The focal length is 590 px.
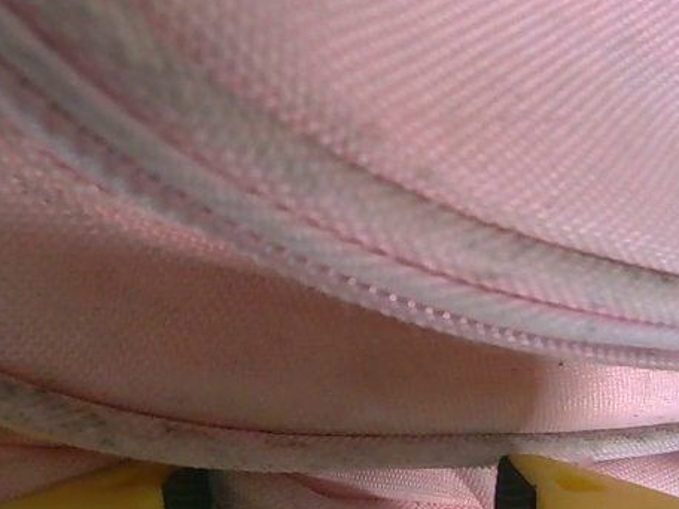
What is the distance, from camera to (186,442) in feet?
0.24

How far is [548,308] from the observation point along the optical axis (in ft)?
0.23

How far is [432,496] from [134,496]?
45 millimetres

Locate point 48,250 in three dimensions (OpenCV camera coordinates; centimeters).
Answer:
(-3.1, 0.0, 6.2)

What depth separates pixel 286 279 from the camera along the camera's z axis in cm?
7.2

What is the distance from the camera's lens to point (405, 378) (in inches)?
3.18

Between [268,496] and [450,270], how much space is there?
0.155 feet

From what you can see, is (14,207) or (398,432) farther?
(398,432)

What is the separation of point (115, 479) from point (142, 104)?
0.05 metres

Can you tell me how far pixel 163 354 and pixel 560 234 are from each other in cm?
4.9

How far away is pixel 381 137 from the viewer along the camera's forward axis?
0.06 meters

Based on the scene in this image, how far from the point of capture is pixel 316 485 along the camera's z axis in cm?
8.8

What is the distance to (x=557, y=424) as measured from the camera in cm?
9.0

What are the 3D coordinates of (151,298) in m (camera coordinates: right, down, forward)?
(-0.022, 0.005, 0.068)

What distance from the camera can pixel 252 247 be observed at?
0.06 metres

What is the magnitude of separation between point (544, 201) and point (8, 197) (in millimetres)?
57

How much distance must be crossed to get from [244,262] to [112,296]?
0.60 inches

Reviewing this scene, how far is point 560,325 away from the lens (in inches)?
2.77

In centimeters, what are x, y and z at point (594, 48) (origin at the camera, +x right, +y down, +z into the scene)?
(2.9, -2.4, 6.8)

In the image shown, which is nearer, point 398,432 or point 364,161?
point 364,161
